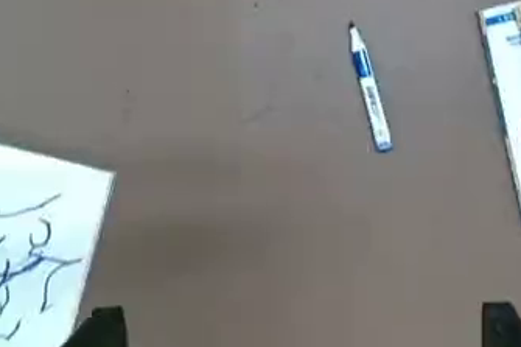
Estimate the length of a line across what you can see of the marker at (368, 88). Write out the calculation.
Real span ≈ 13.8 cm
Endpoints: (352, 22), (385, 151)
Span in pixels = √((385 − 352)² + (151 − 22)²) = 133 px
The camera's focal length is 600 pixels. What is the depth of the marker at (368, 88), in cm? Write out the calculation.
Distance from the camera = focal length × real span / span in pixels = 600 × 13.8 / 133 = 62.3 cm
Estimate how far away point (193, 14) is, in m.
0.61
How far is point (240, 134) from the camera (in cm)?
61.4
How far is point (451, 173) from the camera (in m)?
0.64
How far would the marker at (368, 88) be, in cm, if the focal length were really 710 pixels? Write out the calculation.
Distance from the camera = focal length × real span / span in pixels = 710 × 13.8 / 133 = 73.7 cm
